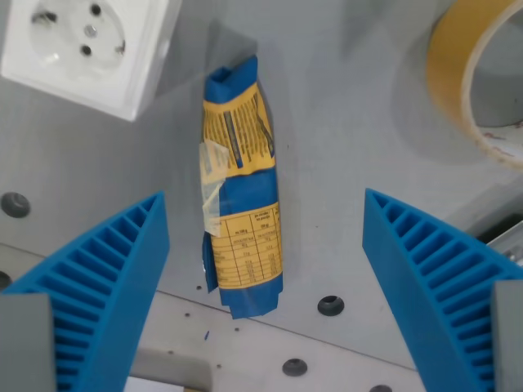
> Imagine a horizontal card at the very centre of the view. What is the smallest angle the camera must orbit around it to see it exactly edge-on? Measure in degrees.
64
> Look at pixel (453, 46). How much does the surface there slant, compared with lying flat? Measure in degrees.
88
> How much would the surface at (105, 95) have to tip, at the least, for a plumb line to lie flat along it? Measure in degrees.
85
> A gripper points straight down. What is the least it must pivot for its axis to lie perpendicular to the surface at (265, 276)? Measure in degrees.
19
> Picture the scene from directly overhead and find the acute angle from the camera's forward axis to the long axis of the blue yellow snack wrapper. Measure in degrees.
0
